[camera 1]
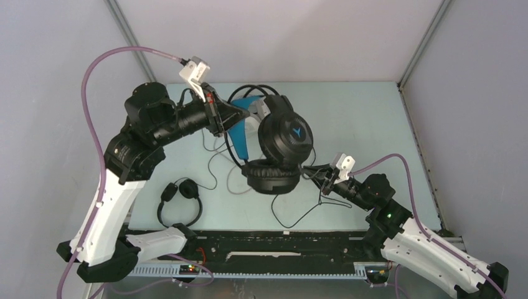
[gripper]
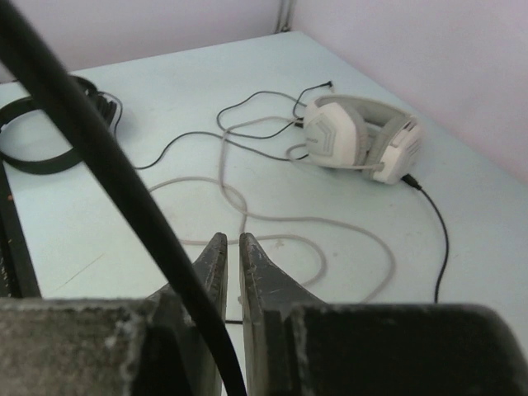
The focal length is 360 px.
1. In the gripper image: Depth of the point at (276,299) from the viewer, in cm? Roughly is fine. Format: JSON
{"answer_cm": 8}
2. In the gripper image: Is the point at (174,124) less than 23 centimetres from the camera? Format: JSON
{"answer": false}
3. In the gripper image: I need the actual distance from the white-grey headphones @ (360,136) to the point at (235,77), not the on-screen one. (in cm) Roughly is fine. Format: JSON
{"answer_cm": 32}
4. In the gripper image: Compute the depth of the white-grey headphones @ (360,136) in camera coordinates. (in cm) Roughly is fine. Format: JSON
{"answer_cm": 48}
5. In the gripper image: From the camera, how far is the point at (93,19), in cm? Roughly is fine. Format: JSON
{"answer_cm": 66}
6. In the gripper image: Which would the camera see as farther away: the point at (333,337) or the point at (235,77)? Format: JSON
{"answer": "point at (235,77)"}
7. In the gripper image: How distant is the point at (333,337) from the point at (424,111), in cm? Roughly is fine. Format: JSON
{"answer_cm": 77}
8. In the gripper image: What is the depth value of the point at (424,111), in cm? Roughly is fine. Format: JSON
{"answer_cm": 72}
